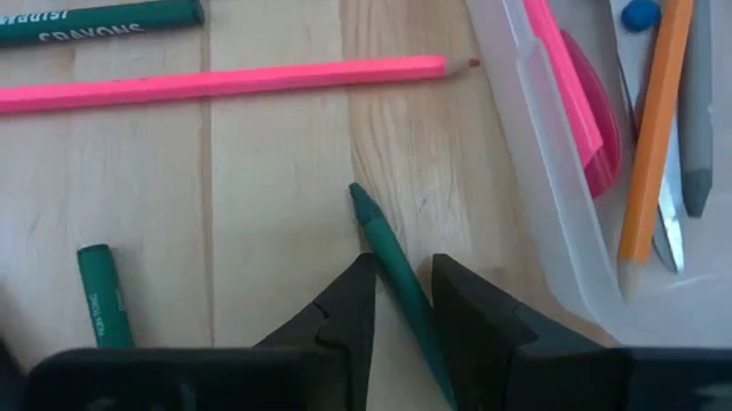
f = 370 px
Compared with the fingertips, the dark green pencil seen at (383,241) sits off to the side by 0.6cm left.
